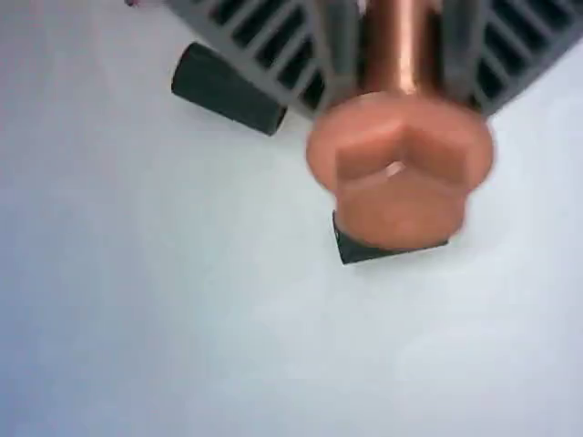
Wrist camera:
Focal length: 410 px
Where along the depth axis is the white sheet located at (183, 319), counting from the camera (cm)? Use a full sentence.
The range from the camera to the white sheet located at (183, 319) is 29.9 cm.
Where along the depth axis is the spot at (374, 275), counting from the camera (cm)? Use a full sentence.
The range from the camera to the spot at (374, 275) is 29.2 cm.
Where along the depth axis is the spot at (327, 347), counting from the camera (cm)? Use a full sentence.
The range from the camera to the spot at (327, 347) is 29.2 cm.
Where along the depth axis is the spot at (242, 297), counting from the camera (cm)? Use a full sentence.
The range from the camera to the spot at (242, 297) is 29.7 cm.
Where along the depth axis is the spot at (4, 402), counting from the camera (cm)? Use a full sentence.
The range from the camera to the spot at (4, 402) is 30.7 cm.
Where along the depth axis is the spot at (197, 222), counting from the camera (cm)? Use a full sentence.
The range from the camera to the spot at (197, 222) is 30.0 cm.
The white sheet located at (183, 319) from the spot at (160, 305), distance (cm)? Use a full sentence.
In the real scene, the white sheet located at (183, 319) and the spot at (160, 305) are separated by 1.9 cm, point to point.
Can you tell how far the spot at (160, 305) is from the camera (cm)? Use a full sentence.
The spot at (160, 305) appears at a camera distance of 30.0 cm.
